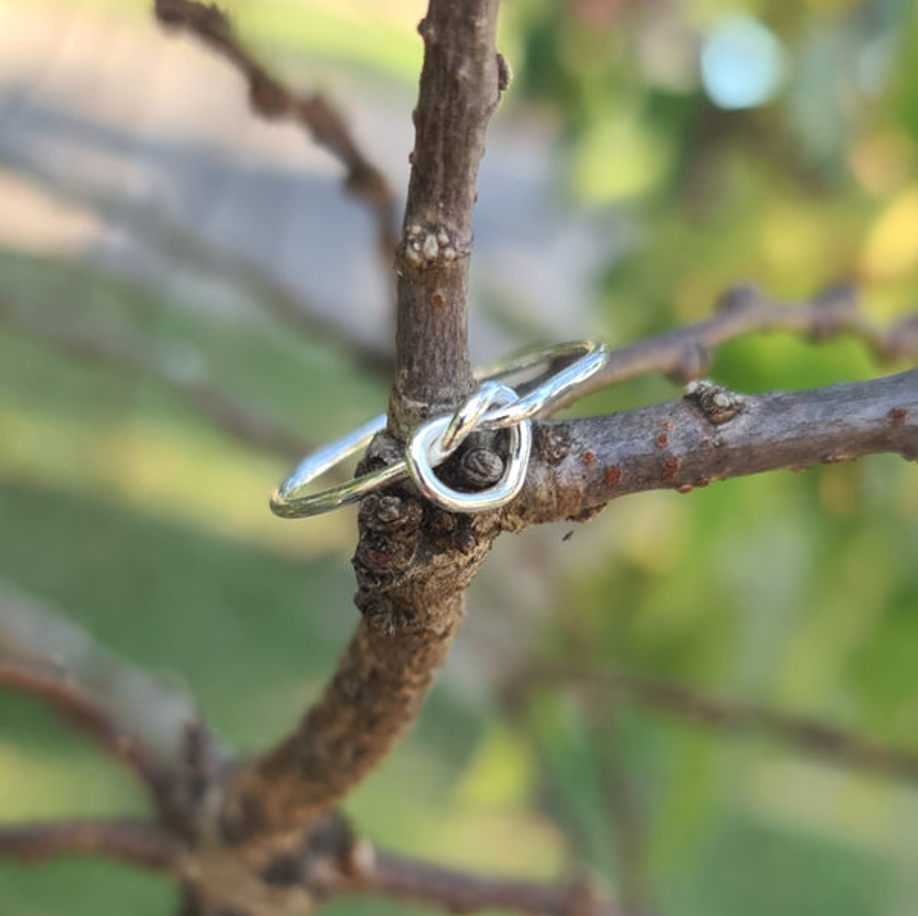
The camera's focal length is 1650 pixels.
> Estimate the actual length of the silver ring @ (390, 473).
0.020 m, roughly.
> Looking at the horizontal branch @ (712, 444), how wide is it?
Roughly 0.005 m.
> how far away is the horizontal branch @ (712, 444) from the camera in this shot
It's about 0.087 m away.
